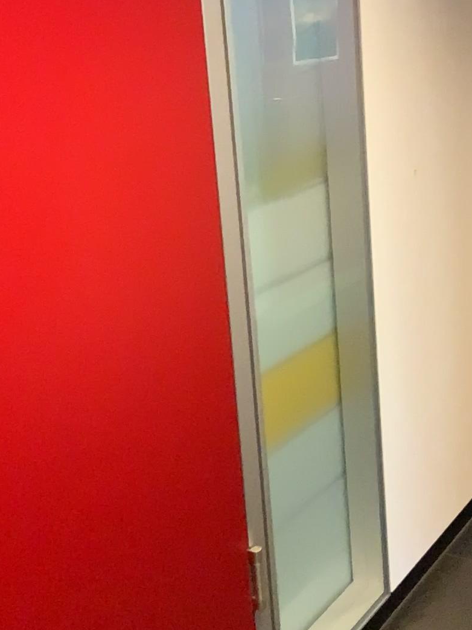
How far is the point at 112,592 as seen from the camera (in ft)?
5.01

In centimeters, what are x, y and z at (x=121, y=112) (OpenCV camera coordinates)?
(-17, -30, 141)

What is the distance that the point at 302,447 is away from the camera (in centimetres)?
218

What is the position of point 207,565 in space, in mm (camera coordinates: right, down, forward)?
(-48, 435, 1739)

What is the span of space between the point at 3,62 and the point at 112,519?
27.5 inches

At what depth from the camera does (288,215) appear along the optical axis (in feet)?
6.61

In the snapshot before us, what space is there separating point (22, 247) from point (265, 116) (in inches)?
29.7

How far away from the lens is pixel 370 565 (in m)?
2.32

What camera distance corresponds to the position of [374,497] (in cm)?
227

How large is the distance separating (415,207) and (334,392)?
472 millimetres

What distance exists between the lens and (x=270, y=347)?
202 cm

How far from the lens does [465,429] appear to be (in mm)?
2676

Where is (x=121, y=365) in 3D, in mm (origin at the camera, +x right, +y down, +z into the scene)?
(-172, 75, 1483)

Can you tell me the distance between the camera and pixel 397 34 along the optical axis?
2.08 m

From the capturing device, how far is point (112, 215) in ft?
4.68
